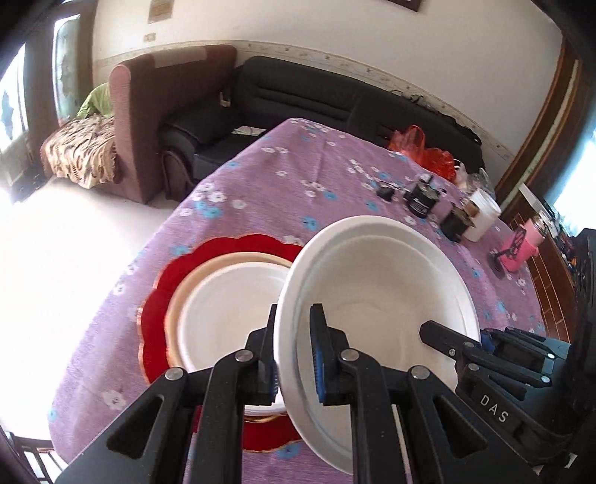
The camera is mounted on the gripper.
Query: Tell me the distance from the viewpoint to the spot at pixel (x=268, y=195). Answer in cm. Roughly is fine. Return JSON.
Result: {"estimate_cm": 35}
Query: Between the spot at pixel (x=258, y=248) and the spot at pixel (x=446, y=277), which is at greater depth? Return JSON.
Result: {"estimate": "spot at pixel (x=258, y=248)"}
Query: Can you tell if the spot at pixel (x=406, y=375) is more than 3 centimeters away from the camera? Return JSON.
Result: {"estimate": true}
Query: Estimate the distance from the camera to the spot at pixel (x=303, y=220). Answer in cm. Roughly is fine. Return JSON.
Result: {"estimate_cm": 33}
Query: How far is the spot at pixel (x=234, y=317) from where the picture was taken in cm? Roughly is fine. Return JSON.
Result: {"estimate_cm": 18}
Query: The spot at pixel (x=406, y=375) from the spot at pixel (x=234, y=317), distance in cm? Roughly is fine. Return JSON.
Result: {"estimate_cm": 15}
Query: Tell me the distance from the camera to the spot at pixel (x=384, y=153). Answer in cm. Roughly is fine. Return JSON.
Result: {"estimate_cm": 59}
